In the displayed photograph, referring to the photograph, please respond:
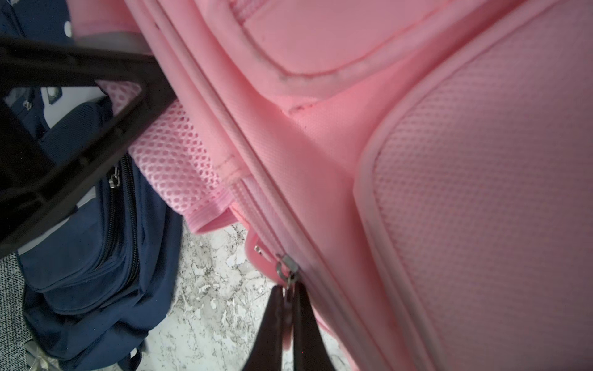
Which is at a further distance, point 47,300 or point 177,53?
point 47,300

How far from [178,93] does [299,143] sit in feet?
0.175

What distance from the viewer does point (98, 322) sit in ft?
0.633

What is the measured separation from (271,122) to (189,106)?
0.034 meters

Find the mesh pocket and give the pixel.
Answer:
[173,167]

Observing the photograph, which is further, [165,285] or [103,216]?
[165,285]

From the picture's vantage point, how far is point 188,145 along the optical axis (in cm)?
9.9

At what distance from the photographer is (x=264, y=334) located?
0.067m

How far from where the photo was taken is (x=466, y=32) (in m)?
0.059

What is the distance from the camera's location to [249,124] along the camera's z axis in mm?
80

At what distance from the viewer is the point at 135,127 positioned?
89mm

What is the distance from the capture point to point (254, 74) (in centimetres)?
6.9

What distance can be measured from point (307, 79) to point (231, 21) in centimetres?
2.8

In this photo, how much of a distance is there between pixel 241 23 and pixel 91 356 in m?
0.319

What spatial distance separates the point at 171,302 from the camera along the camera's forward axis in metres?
0.218

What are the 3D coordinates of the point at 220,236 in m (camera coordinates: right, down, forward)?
(-0.064, 0.045, 0.187)

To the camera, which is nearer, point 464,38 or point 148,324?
point 464,38

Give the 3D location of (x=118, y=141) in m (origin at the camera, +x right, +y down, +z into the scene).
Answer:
(-0.072, -0.016, 0.086)
